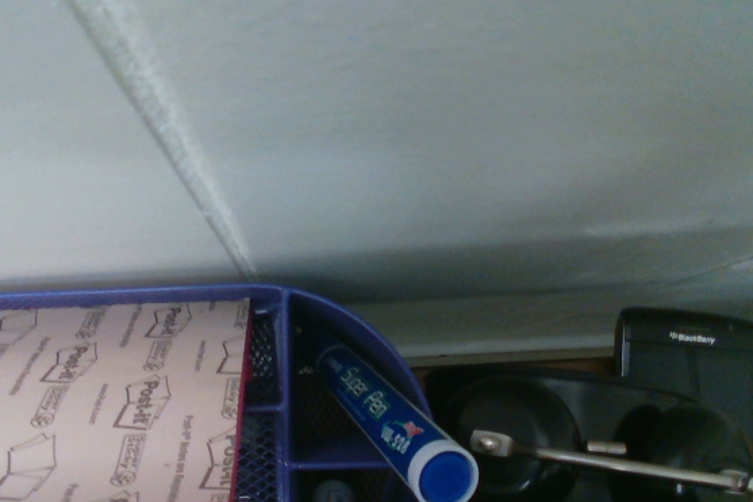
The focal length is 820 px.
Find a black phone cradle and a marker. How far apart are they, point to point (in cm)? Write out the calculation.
Black phone cradle: at (591, 467), depth ≈ 21.8 cm
Marker: at (396, 426), depth ≈ 22.7 cm
Gap in the image plane ≈ 5.1 cm
Depth gap = 22.7 - 21.8 = 0.9 cm
Straight-line distance = √(gap in the image plane² + depth gap²) = √(5.1² + 0.9²) = 5.2 cm
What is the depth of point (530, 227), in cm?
21.4
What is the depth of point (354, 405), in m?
0.258
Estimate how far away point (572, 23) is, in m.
0.098
